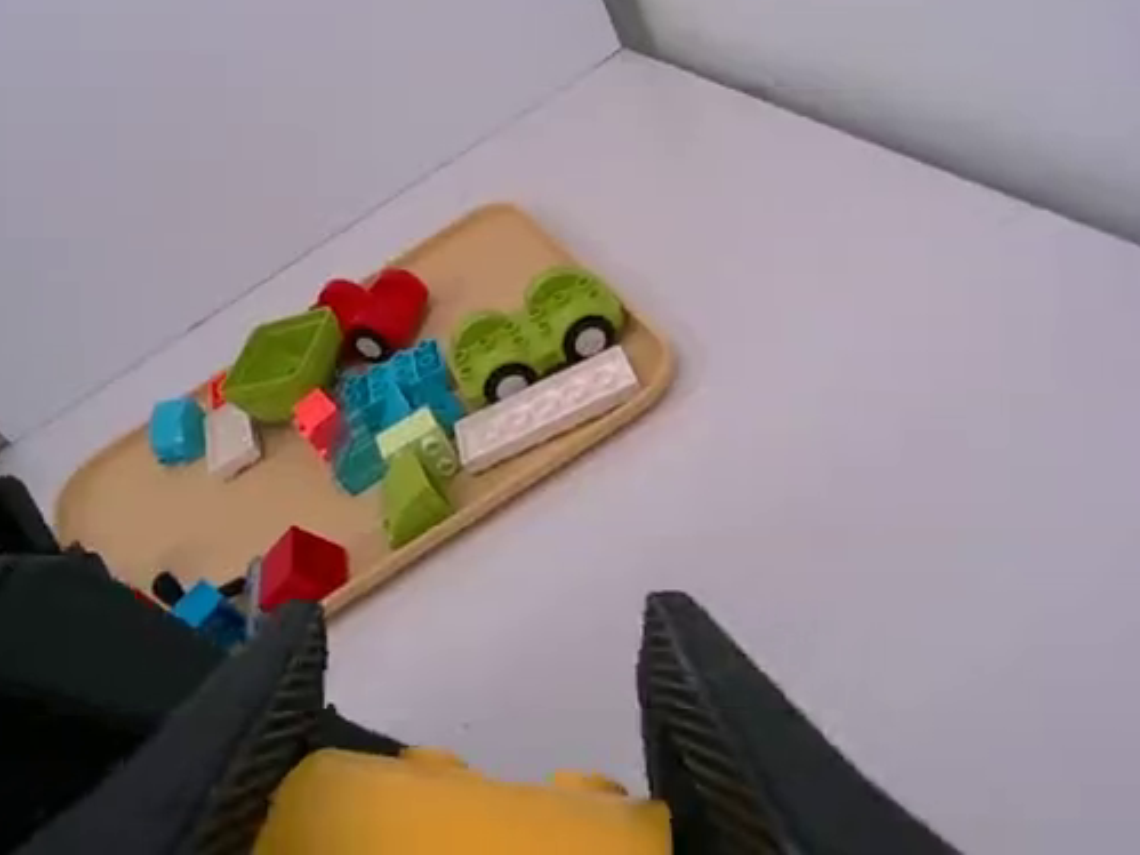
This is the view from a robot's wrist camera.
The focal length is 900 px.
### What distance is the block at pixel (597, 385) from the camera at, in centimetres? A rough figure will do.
45 cm

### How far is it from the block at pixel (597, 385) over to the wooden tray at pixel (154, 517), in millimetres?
301 mm

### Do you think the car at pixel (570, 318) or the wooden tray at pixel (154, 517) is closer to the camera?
the car

